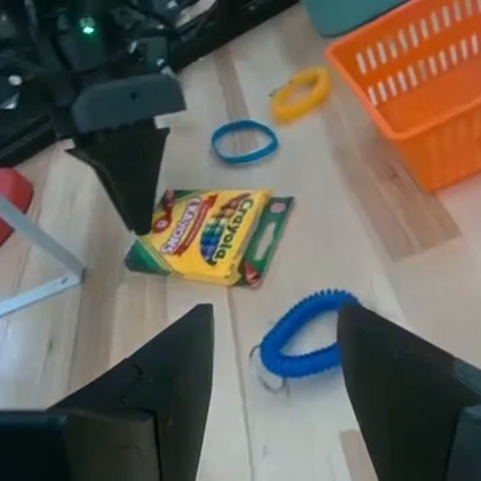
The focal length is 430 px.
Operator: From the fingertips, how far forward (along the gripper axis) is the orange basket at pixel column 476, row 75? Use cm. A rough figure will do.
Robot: 20 cm
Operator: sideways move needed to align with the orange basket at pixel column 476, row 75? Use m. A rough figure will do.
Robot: Right: 0.14 m
